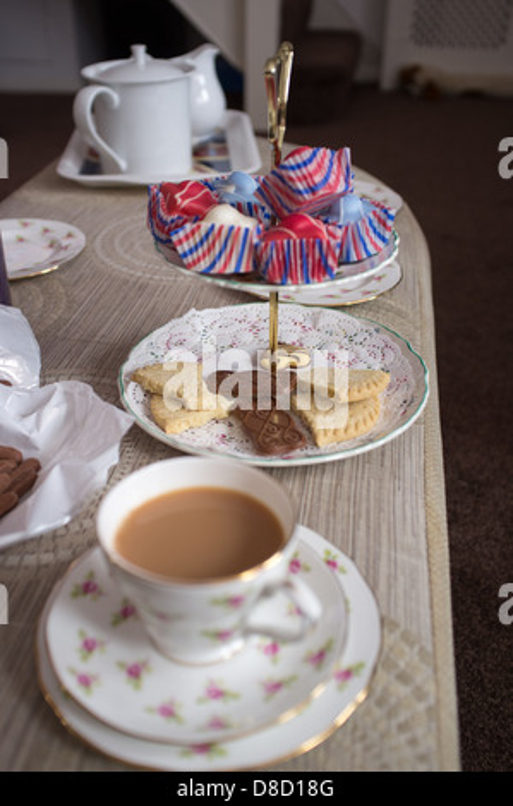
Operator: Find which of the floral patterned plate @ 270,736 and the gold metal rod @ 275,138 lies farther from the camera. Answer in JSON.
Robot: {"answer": "gold metal rod"}
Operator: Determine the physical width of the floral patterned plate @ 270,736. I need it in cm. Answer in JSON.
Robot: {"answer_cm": 14.9}
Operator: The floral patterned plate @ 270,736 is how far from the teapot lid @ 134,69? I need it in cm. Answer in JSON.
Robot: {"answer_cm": 70.5}
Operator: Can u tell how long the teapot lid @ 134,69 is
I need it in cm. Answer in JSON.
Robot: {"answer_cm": 9.7}
